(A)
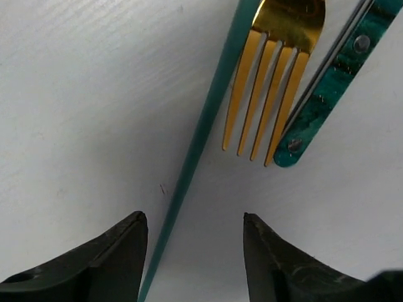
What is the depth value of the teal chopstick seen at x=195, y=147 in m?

0.149 m

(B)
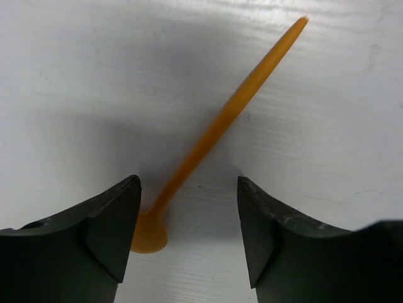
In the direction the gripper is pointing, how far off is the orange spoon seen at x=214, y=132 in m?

0.014 m

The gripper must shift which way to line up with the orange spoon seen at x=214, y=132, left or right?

Right

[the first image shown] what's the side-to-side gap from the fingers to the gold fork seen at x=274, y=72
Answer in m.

Right: 0.033 m

